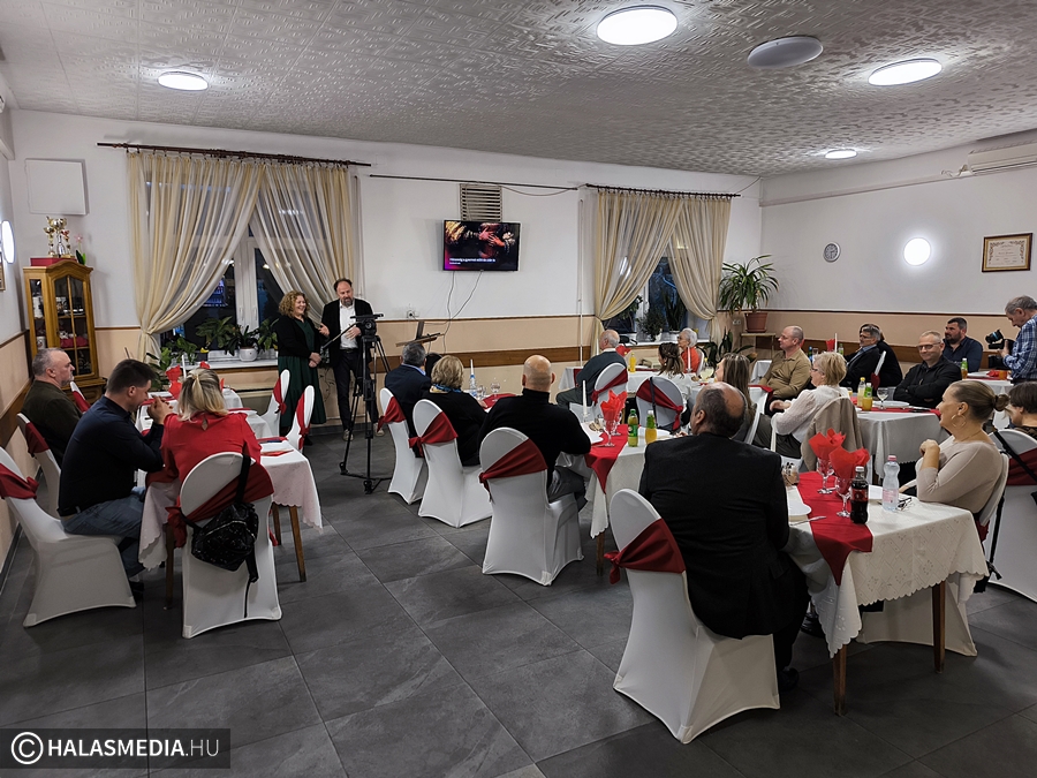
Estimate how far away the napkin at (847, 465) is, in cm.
295.2
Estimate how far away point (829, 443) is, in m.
3.095
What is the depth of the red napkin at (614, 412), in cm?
417.0
